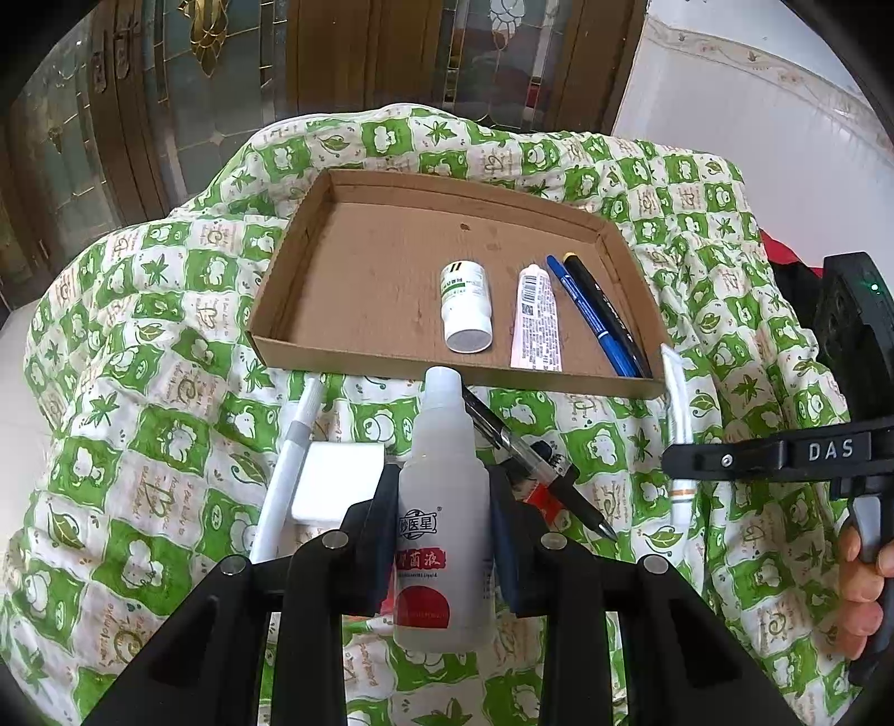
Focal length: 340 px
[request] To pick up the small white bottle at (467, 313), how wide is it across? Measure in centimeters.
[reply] About 3.3 cm.
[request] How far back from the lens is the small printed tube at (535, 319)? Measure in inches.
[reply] About 9.6 in.
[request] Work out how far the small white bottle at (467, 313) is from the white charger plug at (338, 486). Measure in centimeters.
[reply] About 12.6 cm.
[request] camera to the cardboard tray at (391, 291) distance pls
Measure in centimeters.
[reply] About 24.7 cm.
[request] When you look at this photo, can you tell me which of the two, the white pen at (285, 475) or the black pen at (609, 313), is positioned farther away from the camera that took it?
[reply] The black pen.
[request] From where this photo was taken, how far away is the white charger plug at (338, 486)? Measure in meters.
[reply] About 0.169 m.
